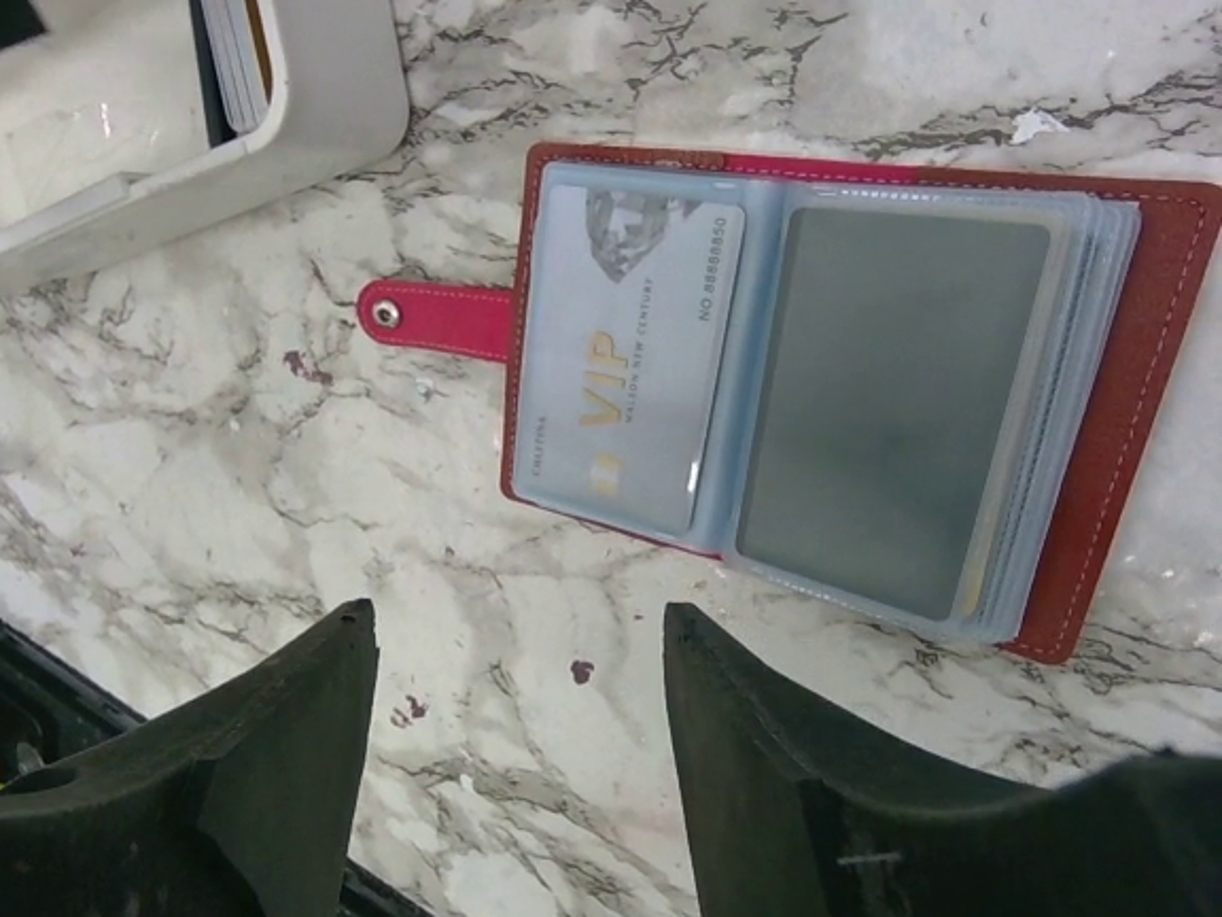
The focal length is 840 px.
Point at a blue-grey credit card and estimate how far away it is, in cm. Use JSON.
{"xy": [635, 270], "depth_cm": 21.5}
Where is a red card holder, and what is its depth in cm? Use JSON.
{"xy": [450, 319], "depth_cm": 25.7}
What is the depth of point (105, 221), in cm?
25.7
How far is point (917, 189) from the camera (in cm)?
17.4
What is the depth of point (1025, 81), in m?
0.170
